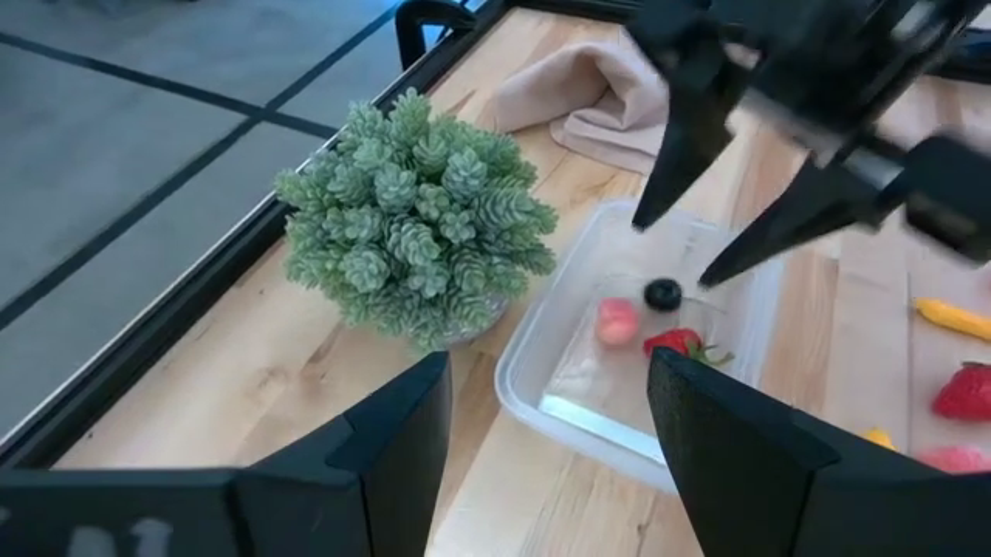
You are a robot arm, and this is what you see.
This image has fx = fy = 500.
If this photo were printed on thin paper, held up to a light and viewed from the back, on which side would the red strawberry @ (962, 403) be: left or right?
left
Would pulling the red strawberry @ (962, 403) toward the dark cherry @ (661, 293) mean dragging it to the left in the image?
yes
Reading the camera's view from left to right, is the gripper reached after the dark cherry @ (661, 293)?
no
